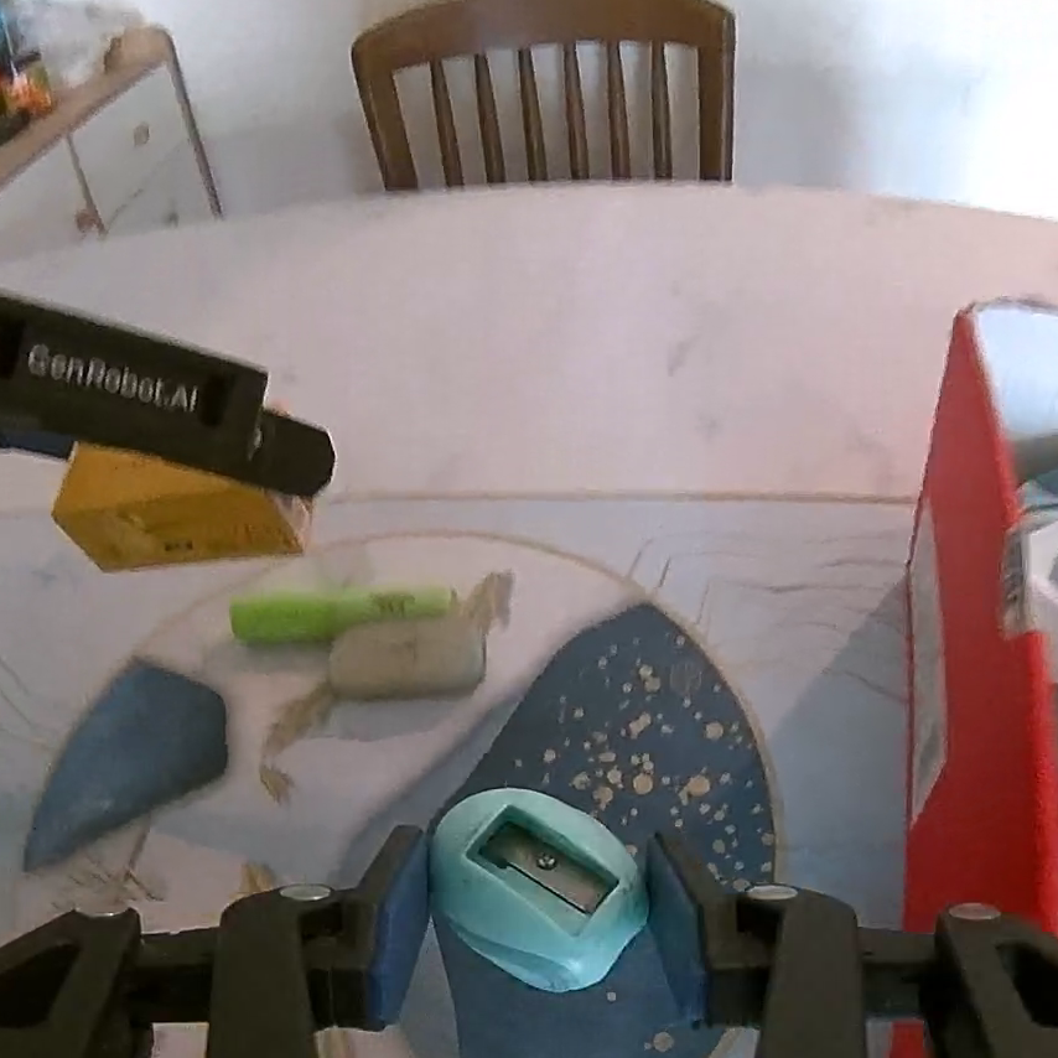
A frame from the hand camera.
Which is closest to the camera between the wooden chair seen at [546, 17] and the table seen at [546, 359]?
It's the table.
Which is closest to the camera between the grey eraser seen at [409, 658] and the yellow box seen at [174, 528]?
It's the yellow box.
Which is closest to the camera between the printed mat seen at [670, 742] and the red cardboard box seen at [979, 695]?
It's the red cardboard box.
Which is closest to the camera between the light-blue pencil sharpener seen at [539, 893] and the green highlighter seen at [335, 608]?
It's the light-blue pencil sharpener.
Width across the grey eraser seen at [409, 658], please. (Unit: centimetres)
About 2.5 centimetres across.
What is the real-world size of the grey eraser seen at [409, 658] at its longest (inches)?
Best guess, 2.0 inches.
